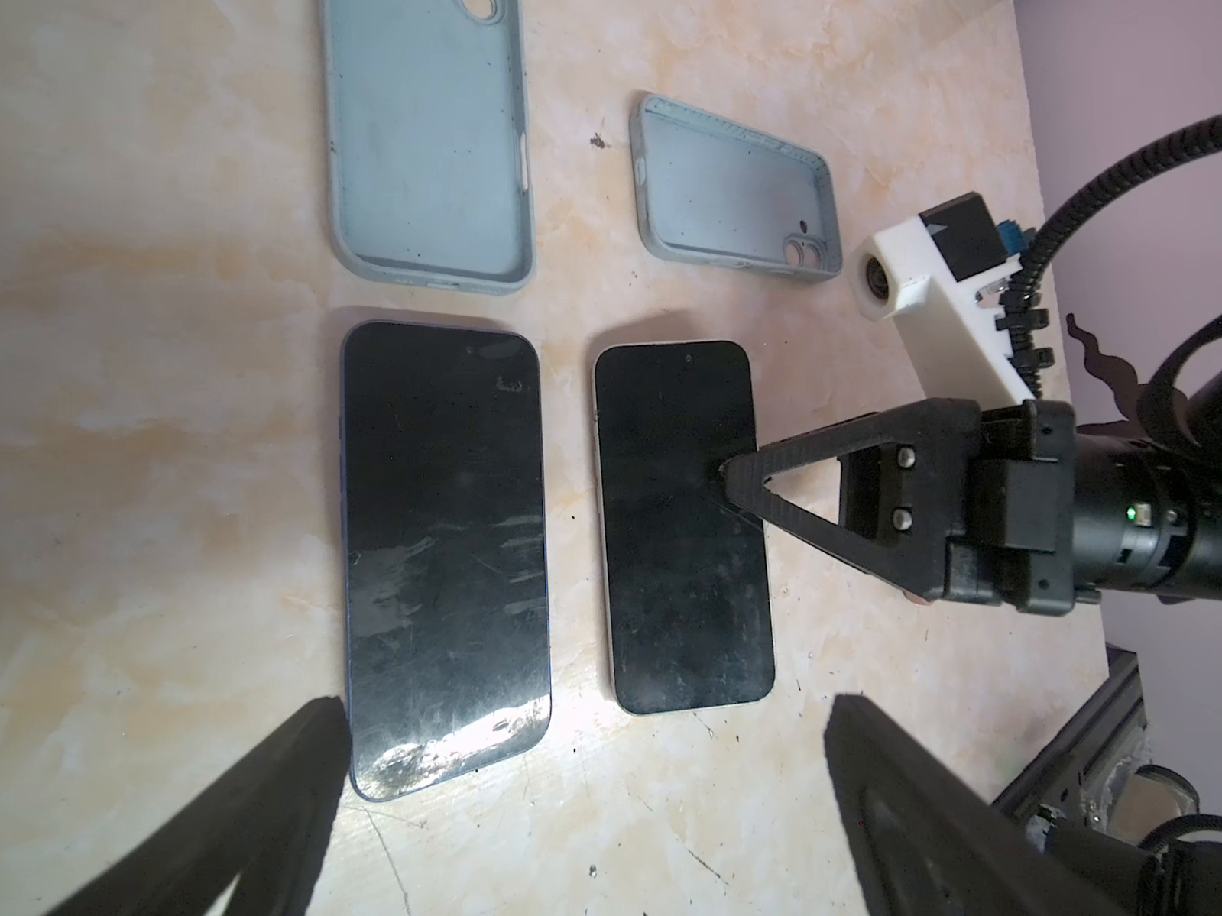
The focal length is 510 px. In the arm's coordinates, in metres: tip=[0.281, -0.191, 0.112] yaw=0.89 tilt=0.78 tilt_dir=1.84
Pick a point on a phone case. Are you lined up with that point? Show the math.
Phone case: pixel (426, 74)
Spot straight below the gripper: (440, 633)
Error right in the picture ≈ -0.013 m
Error up in the picture ≈ 0.194 m
Picture right, in the arm's axes = (cos(yaw), sin(yaw)) = (cos(0.89), sin(0.89)) = (0.629, 0.777)
Picture up, in the arm's axes = (-sin(yaw), cos(yaw)) = (-0.777, 0.629)
Move = error right × picture right + error up × picture up = -0.013 × (0.629, 0.777) + 0.194 × (-0.777, 0.629) = (-0.159, 0.112) m
New position = tip + move = (0.281, -0.191) + (-0.159, 0.112) = (0.122, -0.079) m
Distance to move = √((-0.159)² + 0.112²) = 0.194 m
Lined up (within 0.02 m)? 0.194 ≥ 0.02, so no
